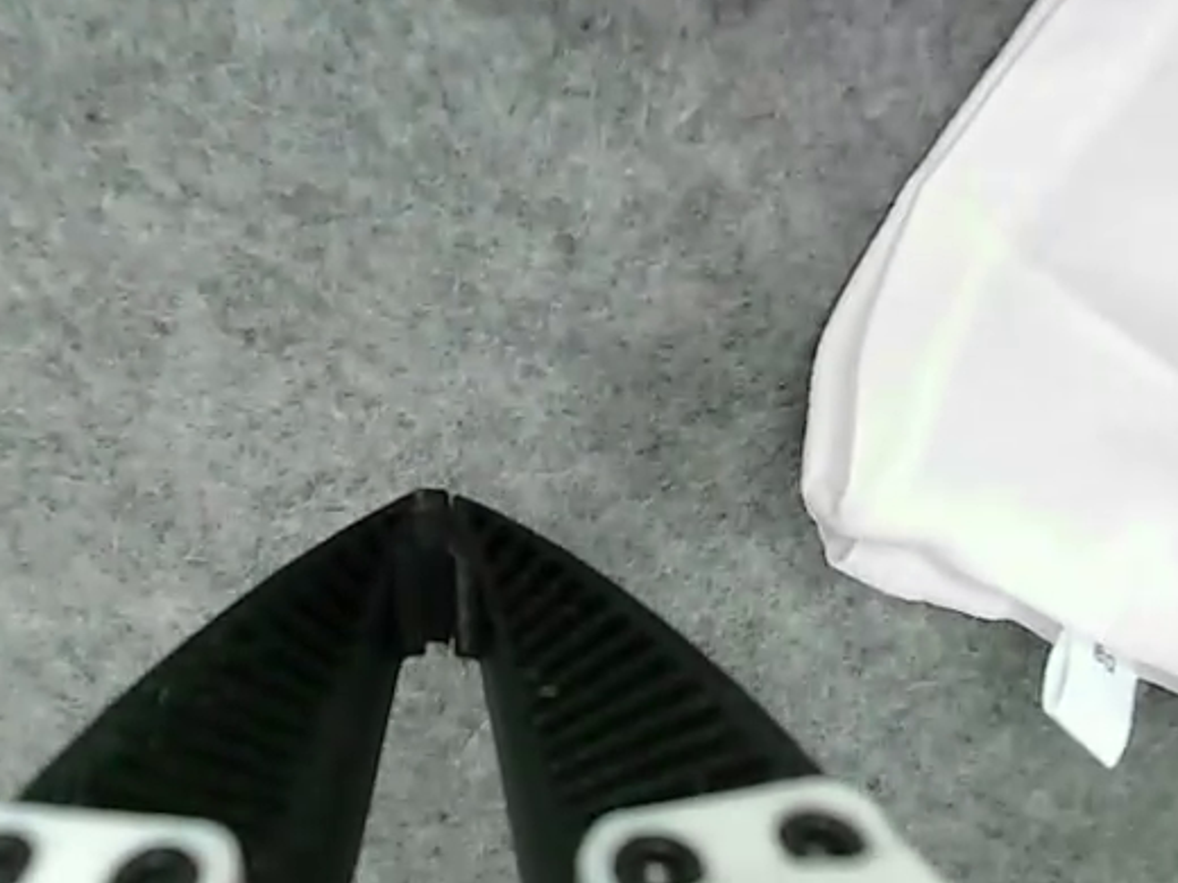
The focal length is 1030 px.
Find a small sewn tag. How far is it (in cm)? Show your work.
Position in the image: (1093, 696)
Edge pixels: (1048, 656), (1131, 729)
Size in pixels = sqrt((1131 - 1048)^2 + (729 - 656)^2) = 111 px
True size ≈ 1.7 cm
Depth = focal length * true size / size in pixels = 1030 * 1.7 / 111 = 15.8 cm
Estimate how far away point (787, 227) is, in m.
0.15
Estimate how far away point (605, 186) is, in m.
0.15
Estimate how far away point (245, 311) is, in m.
0.15
